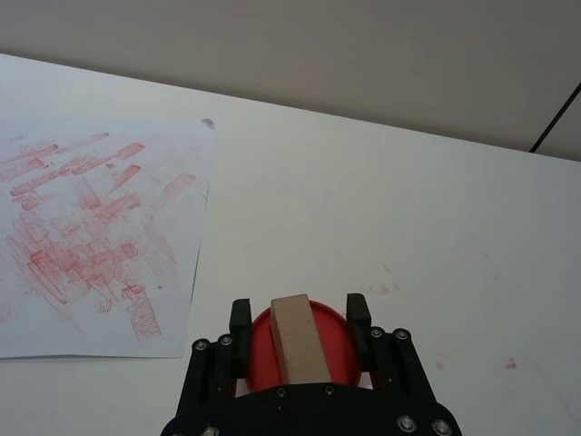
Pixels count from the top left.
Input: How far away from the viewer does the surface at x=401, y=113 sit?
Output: 34.8 cm
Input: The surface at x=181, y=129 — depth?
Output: 29.9 cm
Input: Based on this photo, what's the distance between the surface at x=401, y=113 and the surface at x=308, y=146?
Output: 11.1 cm
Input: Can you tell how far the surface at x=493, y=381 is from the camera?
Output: 20.0 cm
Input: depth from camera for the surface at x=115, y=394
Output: 17.1 cm
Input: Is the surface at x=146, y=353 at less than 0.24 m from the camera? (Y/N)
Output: Y
